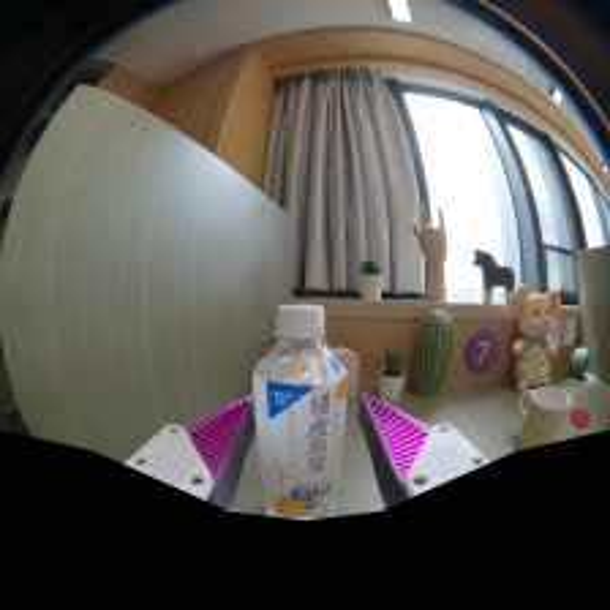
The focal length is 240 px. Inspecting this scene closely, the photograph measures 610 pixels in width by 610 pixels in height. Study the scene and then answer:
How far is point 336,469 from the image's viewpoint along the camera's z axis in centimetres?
14.2

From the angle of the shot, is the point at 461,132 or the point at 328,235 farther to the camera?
the point at 461,132

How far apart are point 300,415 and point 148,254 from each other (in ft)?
0.62

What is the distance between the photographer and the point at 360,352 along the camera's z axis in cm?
56.1

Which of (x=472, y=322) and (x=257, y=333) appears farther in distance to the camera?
(x=472, y=322)

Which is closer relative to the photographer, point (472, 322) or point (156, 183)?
point (156, 183)

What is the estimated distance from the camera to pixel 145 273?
18.2 cm

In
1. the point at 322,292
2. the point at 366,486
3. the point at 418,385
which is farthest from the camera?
the point at 322,292

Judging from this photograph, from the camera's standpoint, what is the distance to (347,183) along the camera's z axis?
2.675 feet

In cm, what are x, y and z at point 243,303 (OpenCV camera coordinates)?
(-9.7, -0.1, 36.6)

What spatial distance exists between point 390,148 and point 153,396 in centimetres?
110.8

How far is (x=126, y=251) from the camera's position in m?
0.16

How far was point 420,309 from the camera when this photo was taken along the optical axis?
0.51 meters

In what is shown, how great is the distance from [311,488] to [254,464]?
169mm

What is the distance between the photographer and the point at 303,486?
0.428 ft

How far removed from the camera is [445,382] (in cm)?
50.4

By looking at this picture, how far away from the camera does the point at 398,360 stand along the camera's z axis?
451 millimetres

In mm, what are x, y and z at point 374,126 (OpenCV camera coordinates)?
(309, -800, 814)

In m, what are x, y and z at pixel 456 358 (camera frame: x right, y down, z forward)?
(0.371, 0.133, 0.493)

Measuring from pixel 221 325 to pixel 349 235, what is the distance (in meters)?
0.63

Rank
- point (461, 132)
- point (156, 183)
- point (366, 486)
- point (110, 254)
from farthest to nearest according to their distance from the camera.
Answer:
1. point (461, 132)
2. point (366, 486)
3. point (156, 183)
4. point (110, 254)

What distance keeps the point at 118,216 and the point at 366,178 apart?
868 millimetres

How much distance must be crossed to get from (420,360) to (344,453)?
26.6 cm
